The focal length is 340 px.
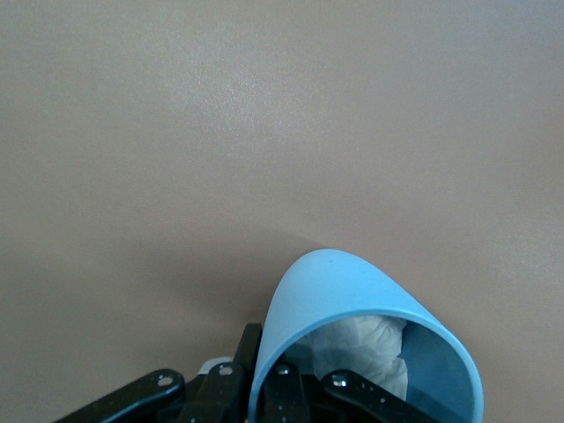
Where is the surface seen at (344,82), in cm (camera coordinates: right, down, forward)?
(3.6, -8.0, 20.5)

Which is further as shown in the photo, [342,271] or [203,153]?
[203,153]

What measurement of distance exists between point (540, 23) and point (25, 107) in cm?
31.1

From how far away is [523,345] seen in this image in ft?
0.744

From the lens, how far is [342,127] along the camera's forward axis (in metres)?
0.207

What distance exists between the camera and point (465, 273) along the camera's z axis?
220 millimetres

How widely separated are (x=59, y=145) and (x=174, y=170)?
0.067 meters

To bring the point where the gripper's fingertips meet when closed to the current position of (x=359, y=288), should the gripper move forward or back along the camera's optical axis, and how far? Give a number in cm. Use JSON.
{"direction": "back", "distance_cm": 3.3}

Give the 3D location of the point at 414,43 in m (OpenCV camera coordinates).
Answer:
(0.079, -0.104, 0.205)

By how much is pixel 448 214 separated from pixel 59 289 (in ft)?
0.799

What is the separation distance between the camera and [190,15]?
0.642 feet

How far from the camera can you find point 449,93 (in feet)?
0.685

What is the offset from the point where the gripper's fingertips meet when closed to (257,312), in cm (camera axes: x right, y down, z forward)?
(-0.7, -0.2, 4.8)

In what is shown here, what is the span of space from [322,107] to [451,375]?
0.501ft

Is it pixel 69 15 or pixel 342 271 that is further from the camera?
pixel 69 15

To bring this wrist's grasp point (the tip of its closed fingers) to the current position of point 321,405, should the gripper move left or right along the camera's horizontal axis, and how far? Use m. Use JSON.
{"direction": "right", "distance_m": 0.022}

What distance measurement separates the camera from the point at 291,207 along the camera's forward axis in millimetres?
209

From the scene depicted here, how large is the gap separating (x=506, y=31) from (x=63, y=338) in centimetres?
33.0

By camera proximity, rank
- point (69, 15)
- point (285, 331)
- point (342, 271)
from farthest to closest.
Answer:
point (69, 15), point (342, 271), point (285, 331)

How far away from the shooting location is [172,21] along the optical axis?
195 millimetres

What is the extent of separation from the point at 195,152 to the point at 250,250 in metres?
0.068

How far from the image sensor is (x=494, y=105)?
0.694 ft

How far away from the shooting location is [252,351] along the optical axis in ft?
0.442

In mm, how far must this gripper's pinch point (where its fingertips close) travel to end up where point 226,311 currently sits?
54

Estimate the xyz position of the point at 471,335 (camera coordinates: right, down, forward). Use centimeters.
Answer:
(12.3, 7.9, 22.4)

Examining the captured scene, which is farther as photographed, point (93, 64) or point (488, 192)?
point (488, 192)

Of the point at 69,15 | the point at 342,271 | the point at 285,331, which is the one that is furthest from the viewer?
the point at 69,15
